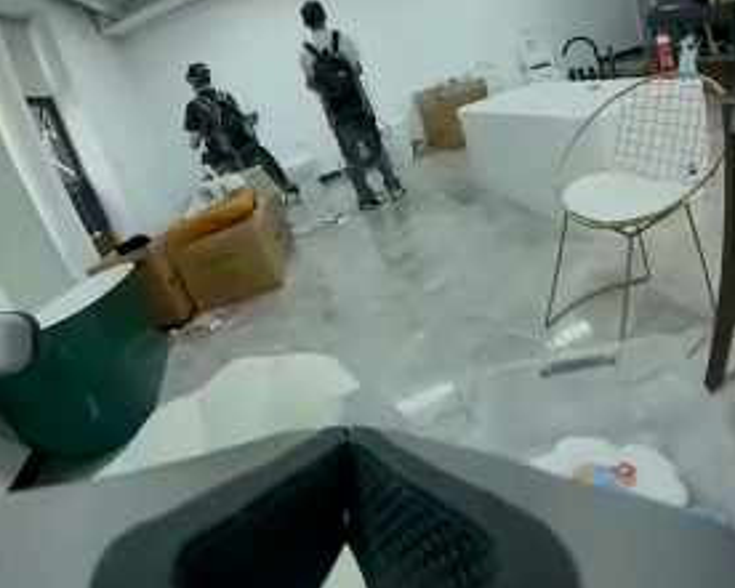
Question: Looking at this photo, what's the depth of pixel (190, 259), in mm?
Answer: 2241 mm

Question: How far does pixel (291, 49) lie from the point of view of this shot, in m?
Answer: 3.835 m

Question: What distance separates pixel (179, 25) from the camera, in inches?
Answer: 137.9 in

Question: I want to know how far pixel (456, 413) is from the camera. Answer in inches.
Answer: 46.6 in

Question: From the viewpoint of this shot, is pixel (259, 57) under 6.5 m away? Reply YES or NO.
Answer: YES

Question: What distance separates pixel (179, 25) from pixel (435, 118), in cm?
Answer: 303.0 cm

